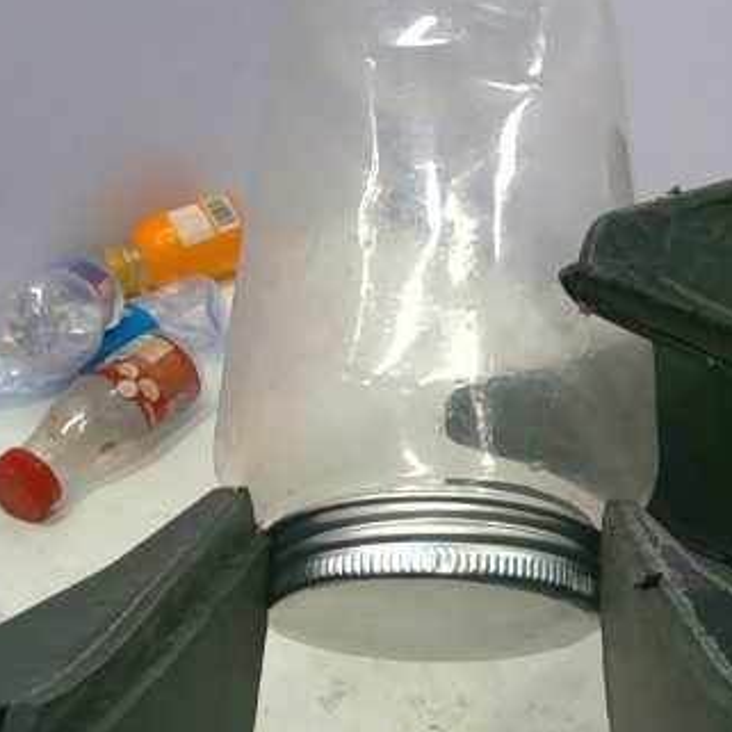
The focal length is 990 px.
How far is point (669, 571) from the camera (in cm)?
10.7
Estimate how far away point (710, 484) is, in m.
0.223
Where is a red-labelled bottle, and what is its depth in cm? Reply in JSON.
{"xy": [137, 391], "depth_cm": 60.1}
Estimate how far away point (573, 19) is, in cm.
17.4
